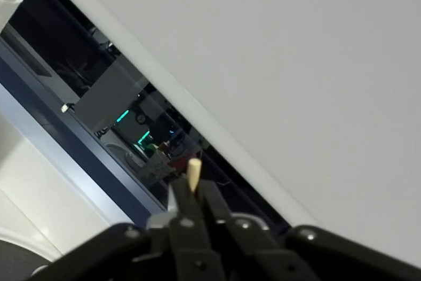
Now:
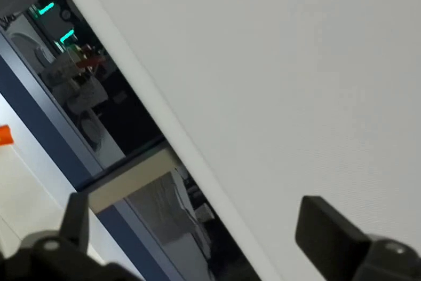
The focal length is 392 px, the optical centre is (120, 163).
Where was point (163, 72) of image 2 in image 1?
[279, 163]
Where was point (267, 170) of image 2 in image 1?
out of view
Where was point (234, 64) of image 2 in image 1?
[356, 143]
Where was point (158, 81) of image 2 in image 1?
[276, 172]
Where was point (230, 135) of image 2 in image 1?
[368, 217]
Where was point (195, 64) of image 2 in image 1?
[312, 150]
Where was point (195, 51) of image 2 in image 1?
[311, 137]
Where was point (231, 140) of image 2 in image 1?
[370, 221]
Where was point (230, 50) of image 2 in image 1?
[349, 130]
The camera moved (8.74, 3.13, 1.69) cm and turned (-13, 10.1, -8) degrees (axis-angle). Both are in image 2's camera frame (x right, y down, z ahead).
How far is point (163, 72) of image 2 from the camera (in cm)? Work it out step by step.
In image 1: (279, 163)
Lens distortion: small
With the camera's turn undone = (279, 163) rotated by (13, -10.1, 8) degrees = (210, 92)
Disparity in x = 210 − 163 = 47 px
Pixels from centre = 210 − 120 = 90 px
Depth = (focal length × move right − pixels from centre × move ahead) ÷ disparity = (392 × 8.74 − 90 × 1.69) ÷ 47 = (3426.08 − 152.1) ÷ 47 = 3273.98 ÷ 47 = 69.7 cm
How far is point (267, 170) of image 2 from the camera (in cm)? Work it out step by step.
In image 1: out of view, so can't triangulate
Depth ≈ 72.8 cm
